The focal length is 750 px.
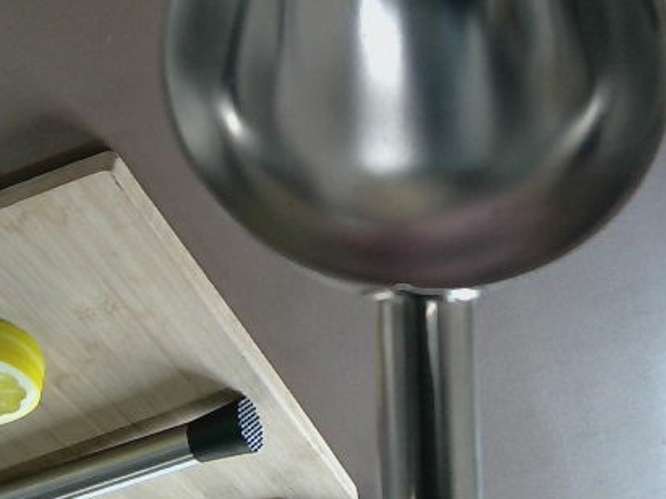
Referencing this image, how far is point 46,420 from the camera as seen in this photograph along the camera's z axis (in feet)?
1.427

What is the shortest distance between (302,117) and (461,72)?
2.2cm

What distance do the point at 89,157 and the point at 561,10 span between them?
0.275m

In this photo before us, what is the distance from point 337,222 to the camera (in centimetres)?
10.4

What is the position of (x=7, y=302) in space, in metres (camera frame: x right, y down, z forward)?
(-0.158, 0.026, 0.371)

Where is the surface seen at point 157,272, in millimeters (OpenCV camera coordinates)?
(-85, 11, 370)

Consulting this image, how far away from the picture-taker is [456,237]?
10.1 cm

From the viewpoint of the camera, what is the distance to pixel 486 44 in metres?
0.096

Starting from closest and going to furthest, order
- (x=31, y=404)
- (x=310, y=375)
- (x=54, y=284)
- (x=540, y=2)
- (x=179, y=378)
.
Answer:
1. (x=540, y=2)
2. (x=54, y=284)
3. (x=31, y=404)
4. (x=179, y=378)
5. (x=310, y=375)

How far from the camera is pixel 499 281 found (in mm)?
108

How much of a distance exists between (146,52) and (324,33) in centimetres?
22.9

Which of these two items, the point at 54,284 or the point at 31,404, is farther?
the point at 31,404

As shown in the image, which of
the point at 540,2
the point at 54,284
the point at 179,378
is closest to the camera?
the point at 540,2

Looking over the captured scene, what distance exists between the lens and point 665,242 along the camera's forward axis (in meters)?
0.415

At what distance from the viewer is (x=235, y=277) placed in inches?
15.70

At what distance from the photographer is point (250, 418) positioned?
433 millimetres

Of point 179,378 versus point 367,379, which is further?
point 367,379

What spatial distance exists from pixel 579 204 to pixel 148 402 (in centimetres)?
36.9

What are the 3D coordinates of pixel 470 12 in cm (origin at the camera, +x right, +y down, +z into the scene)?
(1.8, -3.1, 9.5)

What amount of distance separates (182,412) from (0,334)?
11.5 centimetres

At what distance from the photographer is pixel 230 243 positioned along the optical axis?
1.256ft

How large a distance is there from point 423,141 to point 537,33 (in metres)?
0.021

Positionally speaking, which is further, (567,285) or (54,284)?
(567,285)
